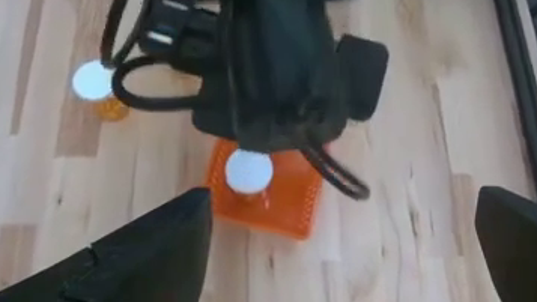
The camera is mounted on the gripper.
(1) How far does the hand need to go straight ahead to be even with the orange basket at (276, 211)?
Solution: Around 35.8 centimetres
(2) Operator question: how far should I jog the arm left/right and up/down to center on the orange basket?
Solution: Left 3.6 centimetres / down 21.7 centimetres
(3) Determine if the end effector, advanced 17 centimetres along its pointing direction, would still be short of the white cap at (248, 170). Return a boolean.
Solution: True
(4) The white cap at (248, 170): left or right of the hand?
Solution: Left
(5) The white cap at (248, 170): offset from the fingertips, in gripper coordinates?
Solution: Left 6.0 centimetres / down 15.3 centimetres / forward 32.6 centimetres
